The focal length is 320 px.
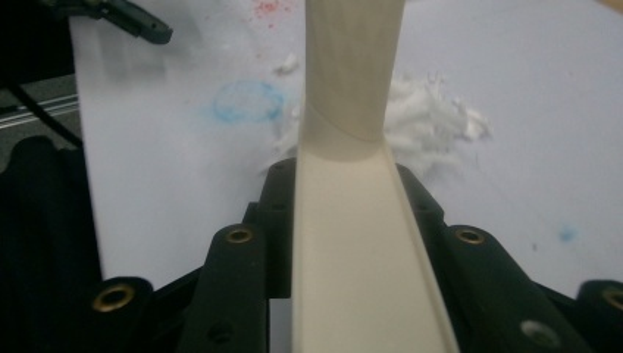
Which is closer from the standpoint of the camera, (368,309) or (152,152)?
(368,309)

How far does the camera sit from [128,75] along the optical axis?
23.5cm

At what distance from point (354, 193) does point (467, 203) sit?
12.7cm

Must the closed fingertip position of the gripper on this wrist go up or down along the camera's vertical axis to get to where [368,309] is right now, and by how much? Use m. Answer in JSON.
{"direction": "down", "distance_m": 0.019}

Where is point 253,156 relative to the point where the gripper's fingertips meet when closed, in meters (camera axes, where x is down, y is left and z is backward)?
(-0.019, 0.044, -0.084)

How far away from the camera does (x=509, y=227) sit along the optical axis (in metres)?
0.18

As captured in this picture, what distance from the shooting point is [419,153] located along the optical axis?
20.1cm

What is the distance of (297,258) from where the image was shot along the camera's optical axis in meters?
0.07

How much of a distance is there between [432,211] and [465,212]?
0.370 ft

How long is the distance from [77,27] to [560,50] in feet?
1.38

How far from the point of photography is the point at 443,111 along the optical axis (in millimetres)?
228

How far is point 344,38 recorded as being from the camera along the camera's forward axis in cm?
7.9

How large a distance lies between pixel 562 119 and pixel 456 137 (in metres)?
0.09

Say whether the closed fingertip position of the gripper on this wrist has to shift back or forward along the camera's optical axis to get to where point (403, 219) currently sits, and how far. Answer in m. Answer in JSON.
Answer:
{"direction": "back", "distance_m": 0.034}

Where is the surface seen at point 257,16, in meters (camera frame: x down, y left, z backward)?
(-0.145, 0.048, -0.289)

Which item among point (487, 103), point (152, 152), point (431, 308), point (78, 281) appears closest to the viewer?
point (431, 308)

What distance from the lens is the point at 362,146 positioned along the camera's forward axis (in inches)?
3.82

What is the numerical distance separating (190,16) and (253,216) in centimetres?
26.8

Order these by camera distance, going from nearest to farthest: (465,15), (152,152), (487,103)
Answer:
(152,152)
(487,103)
(465,15)

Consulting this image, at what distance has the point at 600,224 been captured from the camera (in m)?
0.18

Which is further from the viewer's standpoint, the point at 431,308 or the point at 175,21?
the point at 175,21

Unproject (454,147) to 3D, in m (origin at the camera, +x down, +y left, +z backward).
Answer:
(-0.019, -0.094, -0.208)

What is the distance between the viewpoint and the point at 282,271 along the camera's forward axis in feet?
0.25

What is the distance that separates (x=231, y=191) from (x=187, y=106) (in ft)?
0.26

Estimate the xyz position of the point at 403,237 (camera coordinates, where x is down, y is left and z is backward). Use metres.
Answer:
(0.014, -0.021, -0.074)

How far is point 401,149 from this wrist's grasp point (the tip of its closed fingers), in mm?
104
